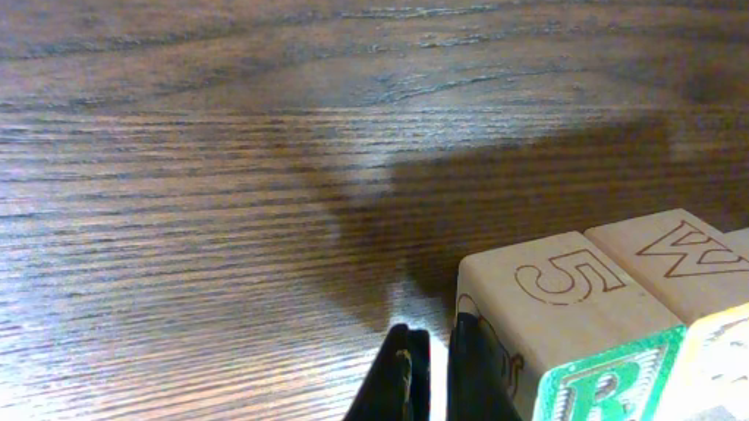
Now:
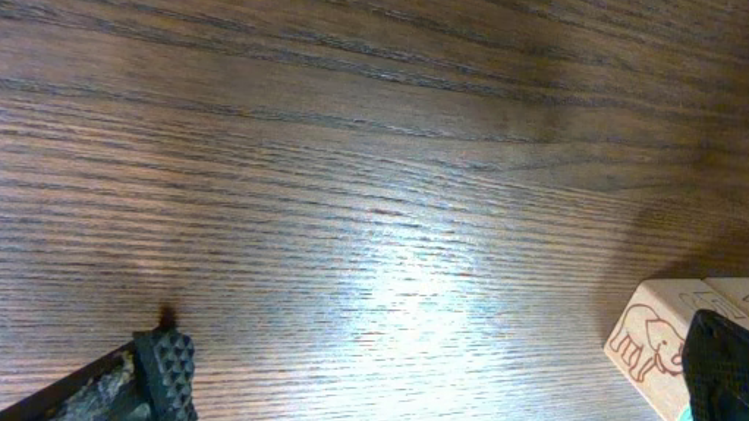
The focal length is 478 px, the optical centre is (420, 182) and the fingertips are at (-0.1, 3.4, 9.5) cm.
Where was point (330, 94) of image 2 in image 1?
out of view
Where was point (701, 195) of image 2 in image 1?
[579, 84]
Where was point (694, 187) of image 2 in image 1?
[559, 71]
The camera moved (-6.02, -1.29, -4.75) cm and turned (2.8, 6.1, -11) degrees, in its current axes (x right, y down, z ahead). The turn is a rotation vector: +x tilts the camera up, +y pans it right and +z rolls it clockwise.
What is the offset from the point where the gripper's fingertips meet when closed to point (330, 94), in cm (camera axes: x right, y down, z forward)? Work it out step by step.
In image 1: out of view, so can't triangulate
Depth by eye ≈ 8.6 cm
Right of the camera = (x - centre x) * depth / focal length = (330 - 420) * 8.6 / 478 = -1.6 cm
Down from the camera = (y - centre y) * depth / focal length = (94 - 182) * 8.6 / 478 = -1.6 cm
Offset = (right, down, depth) - fingertips = (-1.6, -1.6, 8.6) - (-0.1, 3.4, 9.5) = (-1.5, -5.0, -0.9) cm
Would the fingertips close on that exact spot? no
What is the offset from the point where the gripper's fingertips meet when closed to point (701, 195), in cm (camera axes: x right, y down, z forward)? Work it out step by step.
In image 1: (579, 84)
Lens distortion: small
With the camera's turn undone = (579, 84) rotated by (-2.8, -6.1, 11) degrees = (536, 137)
Disparity in x = 536 - 701 = -165 px
Pixels from centre = 536 - 420 = 116 px
Depth = (focal length * move right - pixels from centre * move ahead) / disparity = (478 * (-6.02) - 116 * (-4.75)) / (-165) = (-2877.56 - (-551)) / (-165) = -2326.56 / (-165) = 14.1 cm
Right of the camera = (x - centre x) * depth / focal length = (701 - 420) * 14.1 / 478 = 8.3 cm
Down from the camera = (y - centre y) * depth / focal length = (195 - 182) * 14.1 / 478 = 0.4 cm
Offset = (right, down, depth) - fingertips = (8.3, 0.4, 14.1) - (-0.1, 3.4, 9.5) = (8.4, -3.0, 4.6) cm
Would the fingertips close on that exact spot? no
